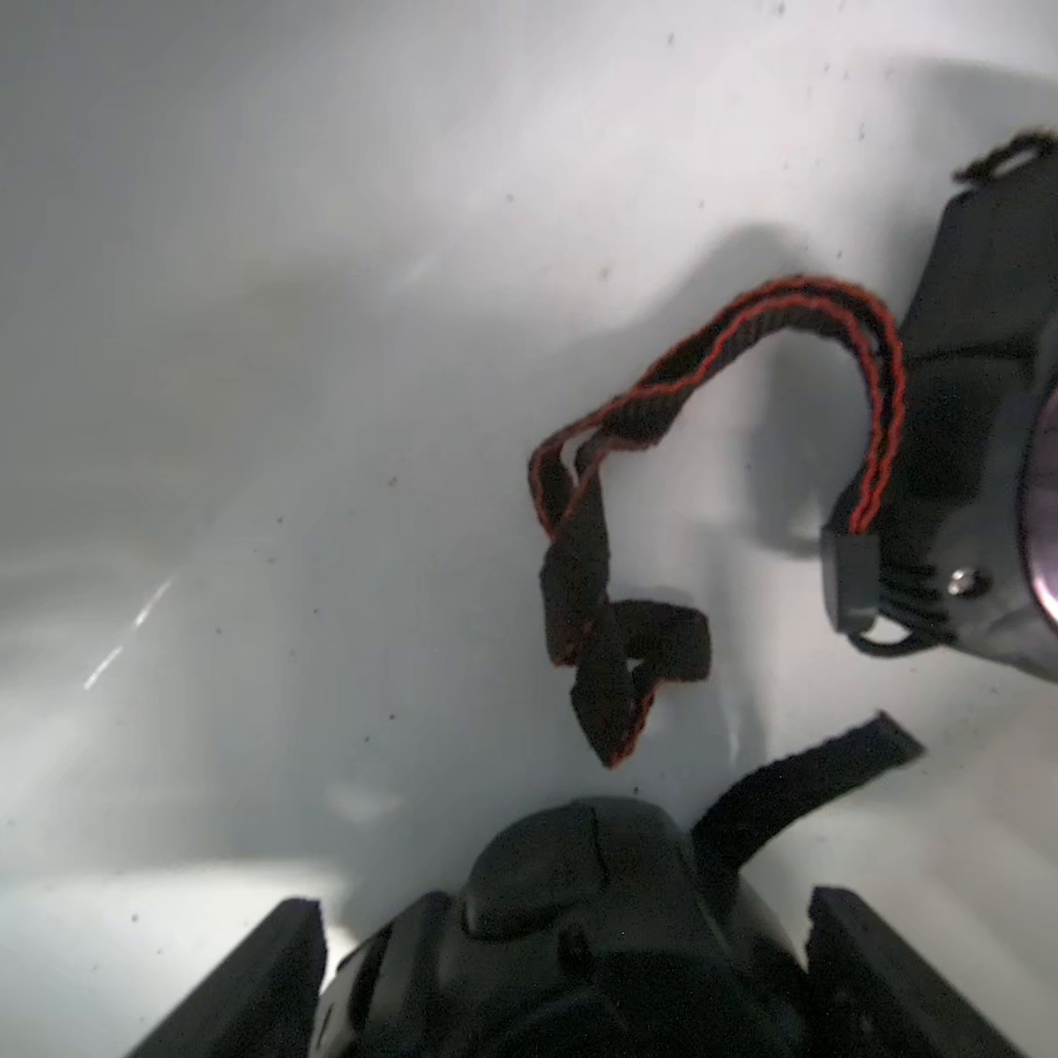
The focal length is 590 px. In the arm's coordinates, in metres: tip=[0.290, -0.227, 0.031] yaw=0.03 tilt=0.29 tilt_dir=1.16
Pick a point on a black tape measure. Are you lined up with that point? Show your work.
Black tape measure: at (588, 954)
Going straight down, the gripper lands at: (551, 830)
Error right in the picture ≈ 0.000 m
Error up in the picture ≈ 0.009 m, ignoring height (the point only appears below the landing spot because of the viewpoint)
Picture right, in the arm's axes = (cos(yaw), sin(yaw)) = (cos(0.03), sin(0.03)) = (1.000, 0.030)
Picture up, in the arm's axes = (-sin(yaw), cos(yaw)) = (-0.030, 1.000)
Move = error right * picture right + error up * picture up = 0.000 * (1.000, 0.030) + 0.009 * (-0.030, 1.000) = (0.000, 0.009) m
New position = tip + move = (0.290, -0.227) + (0.000, 0.009) = (0.290, -0.218) m
Distance to move = sqrt(0.000^2 + 0.009^2) = 0.009 m
Lined up (within 0.02 m)? 0.009 < 0.02, so yes
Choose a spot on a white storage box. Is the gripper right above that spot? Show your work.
White storage box: at (101, 366)
Going straight down, the gripper lands at: (551, 830)
Error right in the picture ≈ -0.066 m
Error up in the picture ≈ 0.079 m
Picture right, in the arm's axes = (cos(yaw), sin(yaw)) = (cos(0.03), sin(0.03)) = (1.000, 0.030)
Picture up, in the arm's axes = (-sin(yaw), cos(yaw)) = (-0.030, 1.000)
Move = error right * picture right + error up * picture up = -0.066 * (1.000, 0.030) + 0.079 * (-0.030, 1.000) = (-0.068, 0.077) m
New position = tip + move = (0.290, -0.227) + (-0.068, 0.077) = (0.222, -0.150) m
Distance to move = sqrt((-0.068)^2 + 0.077^2) = 0.103 m
Lined up (within 0.02 m)? 0.103 >= 0.02, so no
